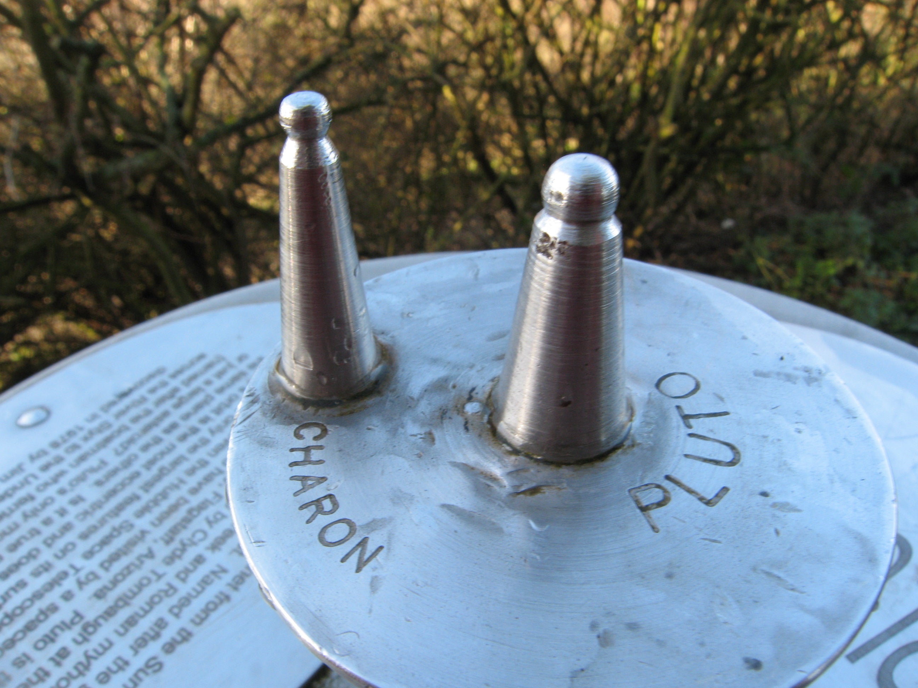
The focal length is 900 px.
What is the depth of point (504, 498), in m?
0.14
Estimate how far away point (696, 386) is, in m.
0.16
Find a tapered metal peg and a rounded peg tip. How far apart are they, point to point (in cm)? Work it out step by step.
Tapered metal peg: pixel (318, 264), depth ≈ 14.5 cm
Rounded peg tip: pixel (581, 188), depth ≈ 11.9 cm
Offset in the image plane ≈ 4.0 cm
Depth offset = 14.5 - 11.9 = 2.6 cm
Total distance = √(offset in the image plane² + depth offset²) = √(4.0² + 2.6²) = 4.8 cm
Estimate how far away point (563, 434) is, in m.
0.14
